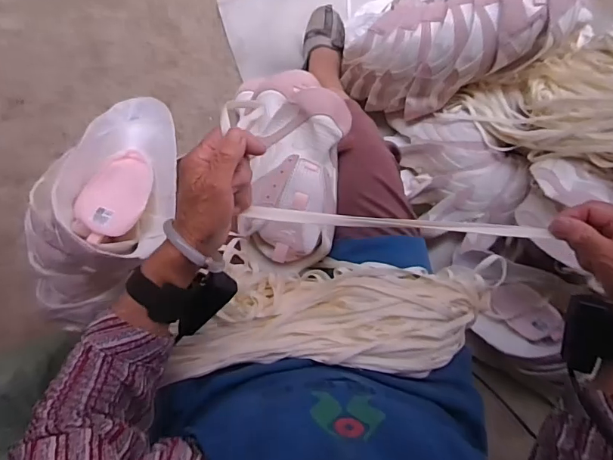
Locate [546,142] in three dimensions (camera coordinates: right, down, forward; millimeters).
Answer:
(403, -147, 776)

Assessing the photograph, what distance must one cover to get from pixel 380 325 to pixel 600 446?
0.23 metres

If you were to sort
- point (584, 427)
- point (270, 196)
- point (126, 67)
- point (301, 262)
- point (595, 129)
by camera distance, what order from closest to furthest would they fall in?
point (584, 427) < point (270, 196) < point (301, 262) < point (595, 129) < point (126, 67)

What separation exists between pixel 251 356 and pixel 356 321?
129 millimetres

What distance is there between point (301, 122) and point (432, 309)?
0.889ft

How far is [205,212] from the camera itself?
1.229ft

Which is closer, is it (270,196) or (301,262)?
(270,196)

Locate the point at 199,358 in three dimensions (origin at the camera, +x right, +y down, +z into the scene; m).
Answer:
(-0.122, 0.147, 0.512)

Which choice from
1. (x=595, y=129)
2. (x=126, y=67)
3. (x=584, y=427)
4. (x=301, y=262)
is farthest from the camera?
(x=126, y=67)

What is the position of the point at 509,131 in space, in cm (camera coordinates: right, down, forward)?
(36.5, -17.8, 82.9)

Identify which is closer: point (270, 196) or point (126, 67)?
point (270, 196)

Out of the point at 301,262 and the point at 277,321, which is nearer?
the point at 277,321

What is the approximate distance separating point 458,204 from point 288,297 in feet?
1.46

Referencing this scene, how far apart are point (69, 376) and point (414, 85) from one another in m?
0.73

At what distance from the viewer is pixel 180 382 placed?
1.686 ft

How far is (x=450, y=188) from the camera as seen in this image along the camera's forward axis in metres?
0.84

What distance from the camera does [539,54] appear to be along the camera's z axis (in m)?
0.79

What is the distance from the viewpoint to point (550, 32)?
0.75 meters

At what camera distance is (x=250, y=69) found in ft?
3.33

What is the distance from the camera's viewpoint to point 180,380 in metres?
0.51

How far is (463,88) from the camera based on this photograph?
34.92 inches

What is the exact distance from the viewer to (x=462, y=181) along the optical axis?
0.84 meters

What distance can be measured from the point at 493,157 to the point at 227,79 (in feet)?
1.92
